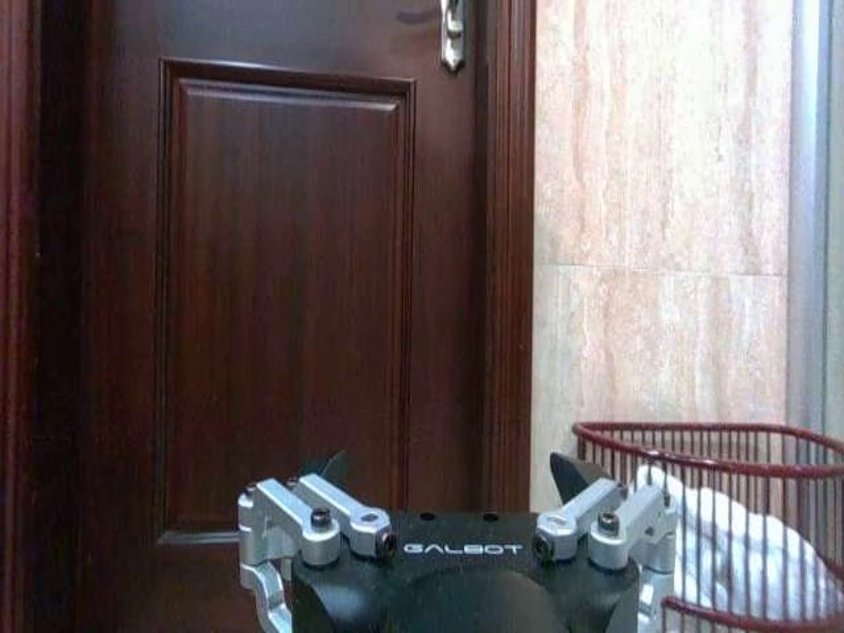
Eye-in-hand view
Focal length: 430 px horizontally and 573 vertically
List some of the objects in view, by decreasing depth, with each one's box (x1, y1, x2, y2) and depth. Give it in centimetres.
1. brown wooden door: [76, 0, 484, 632]; 76.5 cm
2. white cloth: [636, 466, 844, 620]; 52.6 cm

